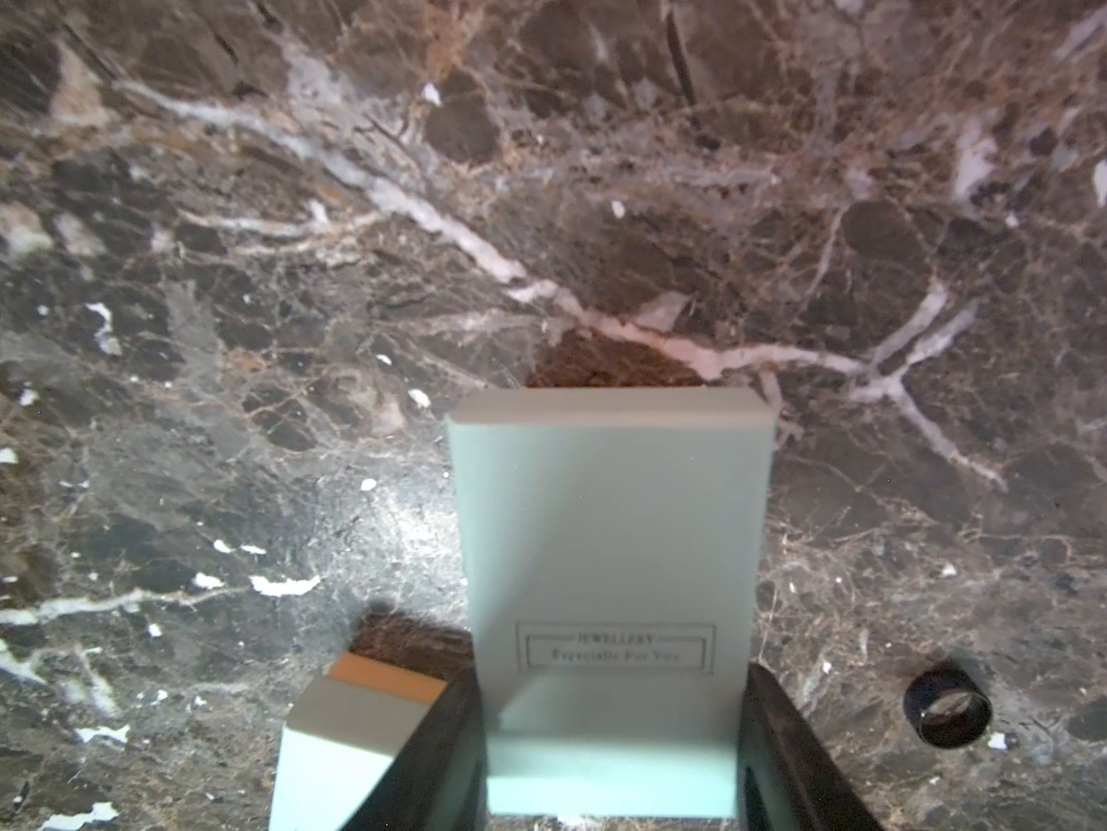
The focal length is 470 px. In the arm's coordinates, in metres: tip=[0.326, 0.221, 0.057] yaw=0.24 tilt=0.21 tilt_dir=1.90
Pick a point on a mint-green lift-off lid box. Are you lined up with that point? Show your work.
Mint-green lift-off lid box: pixel (609, 486)
Going straight down, the gripper lands at: (607, 693)
Offset right in the picture ≈ 0.000 m
Offset up in the picture ≈ 0.046 m
Picture right, in the arm's axes = (cos(yaw), sin(yaw)) = (cos(0.24), sin(0.24)) = (0.971, 0.238)
Picture up, in the arm's axes = (-sin(yaw), cos(yaw)) = (-0.238, 0.971)
Move = offset right × picture right + offset up × picture up = 0.000 × (0.971, 0.238) + 0.046 × (-0.238, 0.971) = (-0.011, 0.045) m
Goal = tip + move = (0.326, 0.221) + (-0.011, 0.045) = (0.315, 0.266) m
Distance to move = √((-0.011)² + 0.045²) = 0.046 m
Lined up (within 0.02 m)? 0.046 ≥ 0.02, so no
